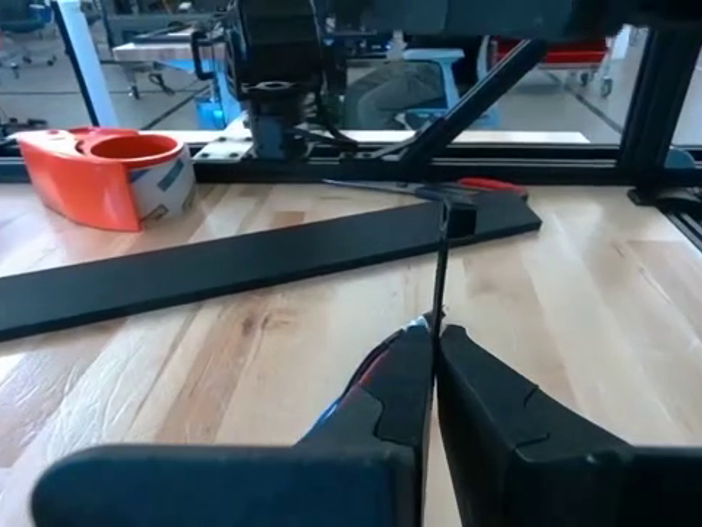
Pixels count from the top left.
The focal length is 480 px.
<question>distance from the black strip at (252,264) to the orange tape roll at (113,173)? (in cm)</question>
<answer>Going straight from the black strip at (252,264) to the orange tape roll at (113,173) covers 15.3 centimetres.</answer>
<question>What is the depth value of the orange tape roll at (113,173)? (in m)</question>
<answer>The distance from the camera to the orange tape roll at (113,173) is 0.377 metres.</answer>
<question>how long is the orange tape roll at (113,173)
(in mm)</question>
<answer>Taking its longest dimension, the orange tape roll at (113,173) measures about 145 millimetres.</answer>
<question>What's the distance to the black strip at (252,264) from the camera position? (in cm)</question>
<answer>The distance from the camera to the black strip at (252,264) is 33.0 centimetres.</answer>
